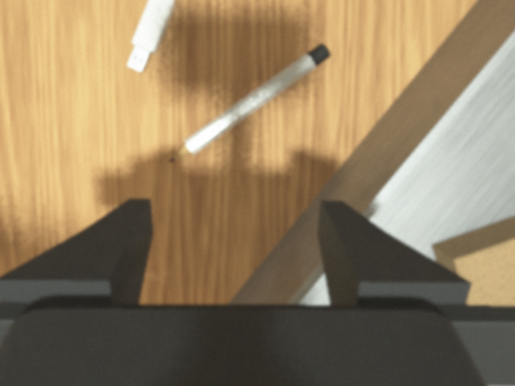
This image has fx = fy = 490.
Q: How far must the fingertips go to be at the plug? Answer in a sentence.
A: Measured at the fingertips, my distance to the plug is 144 mm.
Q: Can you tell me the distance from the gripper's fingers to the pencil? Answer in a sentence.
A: The pencil is located 122 mm from the end effector's fingertips.
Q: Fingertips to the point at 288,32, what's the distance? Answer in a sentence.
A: The Euclidean distance from the gripper fingertips to the point at 288,32 is 149 mm.
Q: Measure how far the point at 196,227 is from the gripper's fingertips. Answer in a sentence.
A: The separation between the fingertips and the point at 196,227 measures 131 mm.
